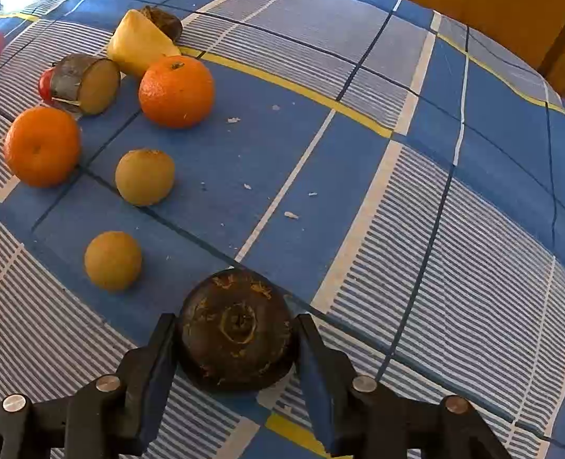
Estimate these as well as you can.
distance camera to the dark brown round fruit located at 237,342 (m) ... 0.098
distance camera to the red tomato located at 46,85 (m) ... 0.139
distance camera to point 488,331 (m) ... 0.132
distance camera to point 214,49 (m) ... 0.189
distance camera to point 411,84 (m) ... 0.194
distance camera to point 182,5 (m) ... 0.212
